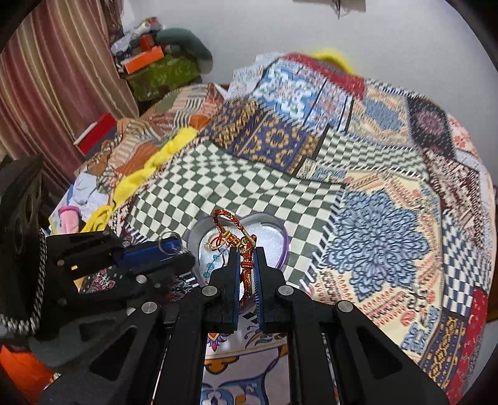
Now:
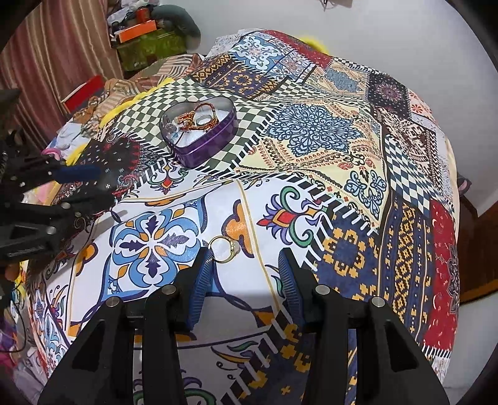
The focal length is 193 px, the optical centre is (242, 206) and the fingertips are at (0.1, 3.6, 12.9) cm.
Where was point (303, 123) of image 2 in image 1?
[366, 236]
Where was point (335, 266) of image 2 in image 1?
out of view
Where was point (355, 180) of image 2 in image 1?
[412, 331]
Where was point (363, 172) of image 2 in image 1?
[422, 317]
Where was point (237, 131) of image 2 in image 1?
[289, 259]
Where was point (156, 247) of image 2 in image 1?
out of view
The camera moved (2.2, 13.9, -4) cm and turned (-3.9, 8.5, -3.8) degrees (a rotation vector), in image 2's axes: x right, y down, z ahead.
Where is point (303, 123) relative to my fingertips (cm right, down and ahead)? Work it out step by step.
In image 1: (366, 236)
Lens distortion: too large to triangulate
Depth by eye ≈ 23.6 cm
Right of the camera ≈ 8.2 cm
Down from the camera ≈ -11.2 cm
From the fingertips = (right, down, depth) − fingertips = (8.2, -11.2, 23.6) − (0.1, 3.6, 12.9) = (8.1, -14.8, 10.7) cm
Between the fingers? no
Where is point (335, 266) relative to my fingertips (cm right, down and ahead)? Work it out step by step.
In image 1: out of view, so can't triangulate
Depth by eye ≈ 12.2 cm
Right of the camera ≈ 6.7 cm
Down from the camera ≈ 4.3 cm
From the fingertips = (right, down, depth) − fingertips = (6.7, 4.3, 12.2) − (0.1, 3.6, 12.9) = (6.6, 0.7, -0.7) cm
Between the fingers? no
